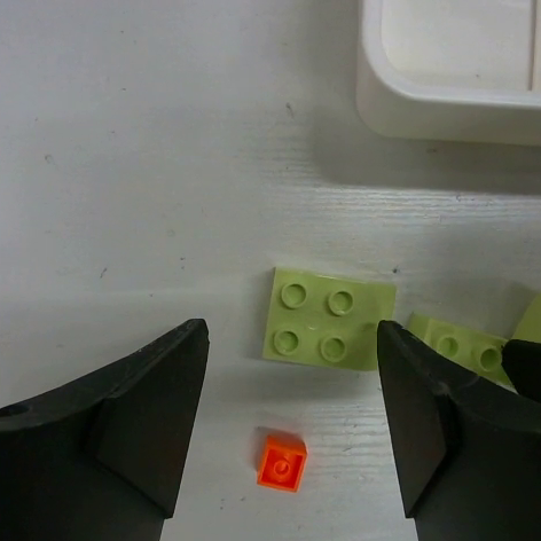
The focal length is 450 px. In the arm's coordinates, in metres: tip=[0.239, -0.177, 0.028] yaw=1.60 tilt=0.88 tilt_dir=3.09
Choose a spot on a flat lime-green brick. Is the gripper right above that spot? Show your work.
Flat lime-green brick: at (327, 320)
Going straight down, the gripper lands at: (297, 329)
Offset right in the picture ≈ 0.010 m
Offset up in the picture ≈ 0.003 m
Picture right, in the arm's axes = (cos(yaw), sin(yaw)) = (cos(1.60), sin(1.60)) = (-0.029, 1.000)
Picture up, in the arm's axes = (-sin(yaw), cos(yaw)) = (-1.000, -0.029)
Move = offset right × picture right + offset up × picture up = 0.010 × (-0.029, 1.000) + 0.003 × (-1.000, -0.029) = (-0.003, 0.010) m
Goal = tip + move = (0.239, -0.177) + (-0.003, 0.010) = (0.236, -0.167) m
Distance to move = √((-0.003)² + 0.010²) = 0.010 m
Lined up (within 0.02 m)? 0.010 < 0.02, so yes
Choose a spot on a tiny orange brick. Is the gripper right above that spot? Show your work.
Tiny orange brick: at (281, 460)
Going straight down, the gripper lands at: (297, 329)
Offset right in the picture ≈ -0.006 m
Offset up in the picture ≈ -0.050 m
Picture right, in the arm's axes = (cos(yaw), sin(yaw)) = (cos(1.60), sin(1.60)) = (-0.029, 1.000)
Picture up, in the arm's axes = (-sin(yaw), cos(yaw)) = (-1.000, -0.029)
Move = offset right × picture right + offset up × picture up = -0.006 × (-0.029, 1.000) + (-0.050) × (-1.000, -0.029) = (0.050, -0.005) m
Goal = tip + move = (0.239, -0.177) + (0.050, -0.005) = (0.289, -0.182) m
Distance to move = √(0.050² + (-0.005)²) = 0.050 m
Lined up (within 0.02 m)? 0.050 ≥ 0.02, so no
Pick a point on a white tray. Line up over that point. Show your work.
White tray: at (496, 96)
Going straight down, the gripper lands at: (297, 329)
Offset right in the picture ≈ 0.049 m
Offset up in the picture ≈ 0.063 m
Picture right, in the arm's axes = (cos(yaw), sin(yaw)) = (cos(1.60), sin(1.60)) = (-0.029, 1.000)
Picture up, in the arm's axes = (-sin(yaw), cos(yaw)) = (-1.000, -0.029)
Move = offset right × picture right + offset up × picture up = 0.049 × (-0.029, 1.000) + 0.063 × (-1.000, -0.029) = (-0.064, 0.047) m
Goal = tip + move = (0.239, -0.177) + (-0.064, 0.047) = (0.175, -0.130) m
Distance to move = √((-0.064)² + 0.047²) = 0.079 m
Lined up to begin with (within 0.02 m)? 0.079 ≥ 0.02, so no
